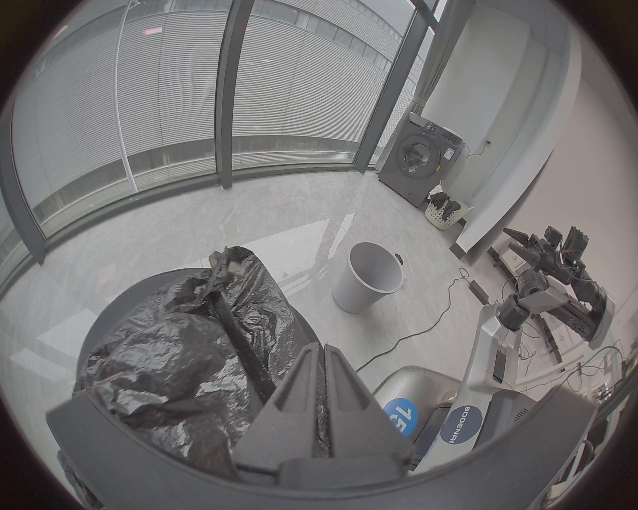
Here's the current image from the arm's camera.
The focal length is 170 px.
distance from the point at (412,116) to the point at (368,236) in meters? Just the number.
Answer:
1.406
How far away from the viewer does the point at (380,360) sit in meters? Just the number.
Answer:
0.608
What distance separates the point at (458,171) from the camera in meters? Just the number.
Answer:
1.548
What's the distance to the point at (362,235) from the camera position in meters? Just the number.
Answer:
1.086
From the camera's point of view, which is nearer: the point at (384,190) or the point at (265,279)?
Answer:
point at (265,279)
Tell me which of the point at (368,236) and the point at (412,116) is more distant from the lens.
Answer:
point at (412,116)
